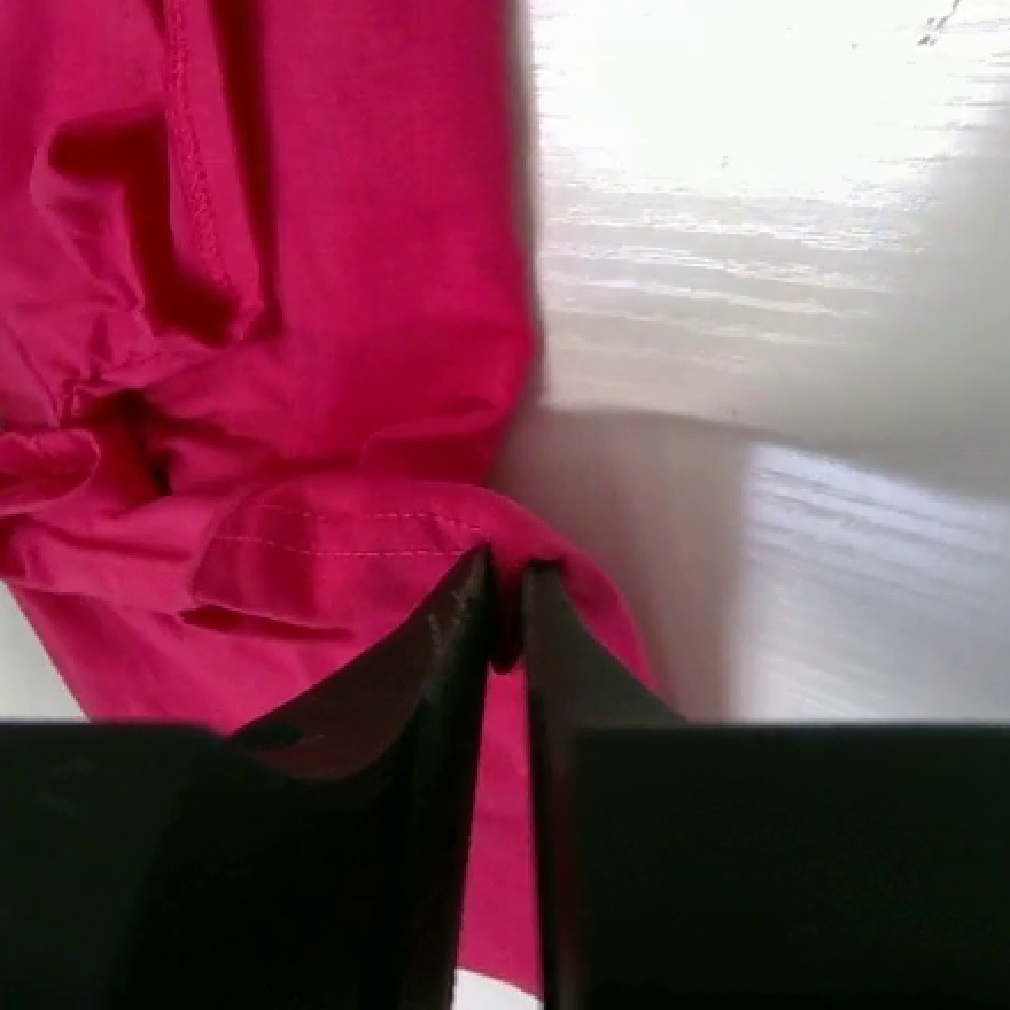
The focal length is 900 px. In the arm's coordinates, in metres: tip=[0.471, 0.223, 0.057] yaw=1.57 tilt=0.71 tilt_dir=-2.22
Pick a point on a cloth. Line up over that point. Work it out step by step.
Cloth: pixel (182, 159)
Where the gripper would land: (618, 480)
Error right in the picture ~ -0.091 m
Error up in the picture ~ 0.055 m
Picture right, in the arm's axes = (cos(yaw), sin(yaw)) = (cos(1.57), sin(1.57)) = (0.001, 1.000)
Picture up, in the arm's axes = (-sin(yaw), cos(yaw)) = (-1.000, 0.001)
Move = error right * picture right + error up * picture up = -0.091 * (0.001, 1.000) + 0.055 * (-1.000, 0.001) = (-0.055, -0.091) m
New position = tip + move = (0.471, 0.223) + (-0.055, -0.091) = (0.416, 0.132) m
Distance to move = sqrt((-0.055)**2 + (-0.091)**2) = 0.106 m
Lined up before moving (within 0.02 m)? 0.106 >= 0.02, so no
